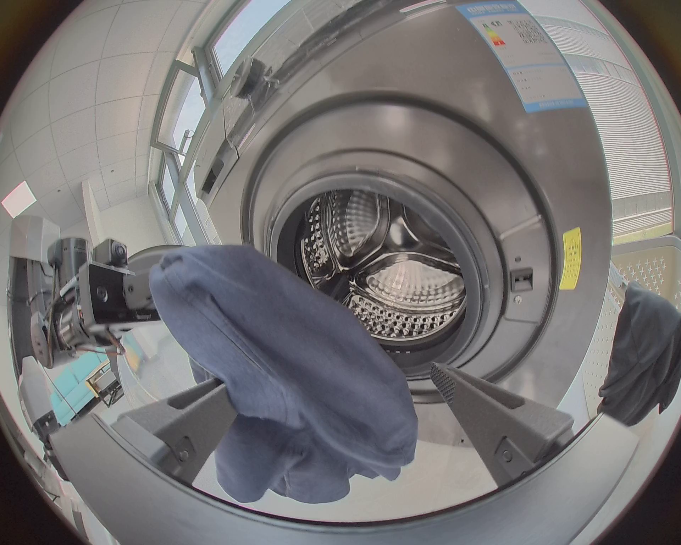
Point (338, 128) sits 0.152 m from the camera.
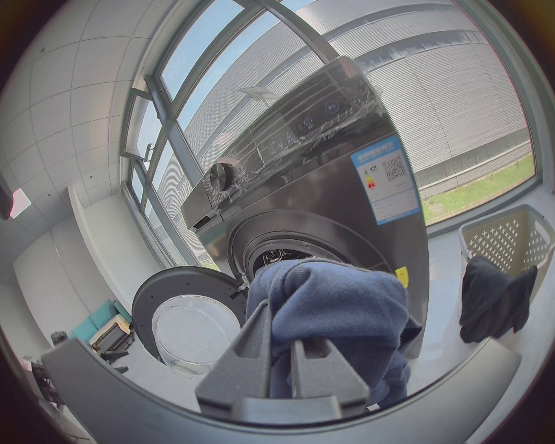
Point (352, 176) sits 0.187 m from the camera.
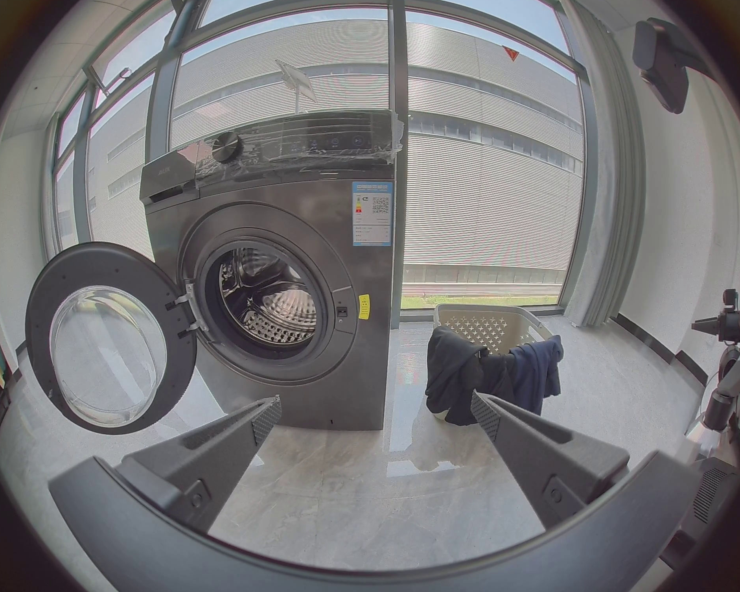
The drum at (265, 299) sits 0.729 m from the camera.
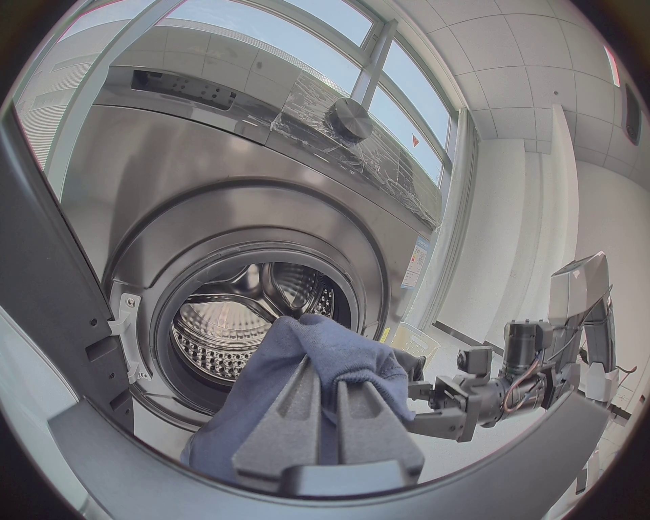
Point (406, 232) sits 0.298 m from the camera.
